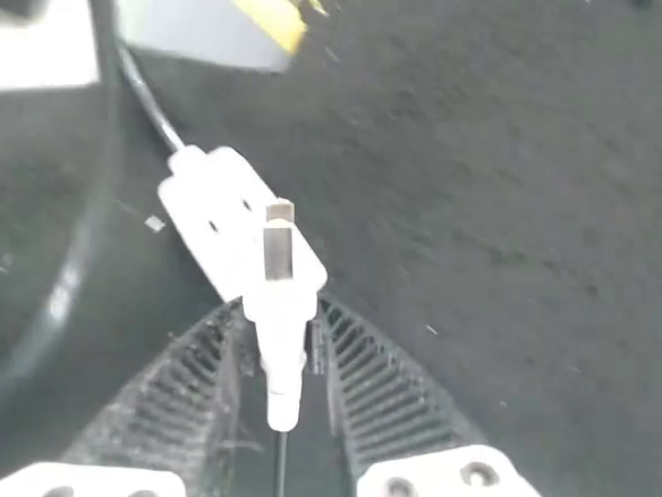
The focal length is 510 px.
Input: Say which is nearer to the lens: the outlet socket @ x=218, y=210 or the two-prong plug @ x=281, y=357.
Output: In this photo, of the outlet socket @ x=218, y=210 and the two-prong plug @ x=281, y=357, the one closer to the camera is the two-prong plug.
Input: Where along the depth axis is pixel x=305, y=419, counting from the camera? No need to be exact.
Output: Looking through the camera, pixel x=305, y=419 is about 16 centimeters away.
Input: What's the distance to pixel x=534, y=406 from the camera position? No need to be exact.
Output: Measured from the camera, pixel x=534, y=406 is 17 centimeters away.
Input: Estimate the camera's range to pixel x=105, y=135. No need to be exact.
Output: From the viewpoint of this photo, pixel x=105, y=135 is 16 centimeters away.
Input: whats closer to the camera pixel x=552, y=448 or pixel x=553, y=14
Output: In the depth comparison of pixel x=552, y=448 and pixel x=553, y=14, the closer one is pixel x=552, y=448.
Input: In three-dimensional space, how far apart are the outlet socket @ x=218, y=210 and the two-prong plug @ x=281, y=357? No need to be exact.
Output: The distance separating the outlet socket @ x=218, y=210 and the two-prong plug @ x=281, y=357 is roughly 5 centimeters.
Input: I'd like the distance from the camera to pixel x=434, y=310. No need to be exact.
Output: Pixel x=434, y=310 has a depth from the camera of 17 centimeters.
Input: Pixel x=322, y=136 is how far from the camera? No need to be exact.
Output: From the look of it, pixel x=322, y=136 is 17 centimeters from the camera.
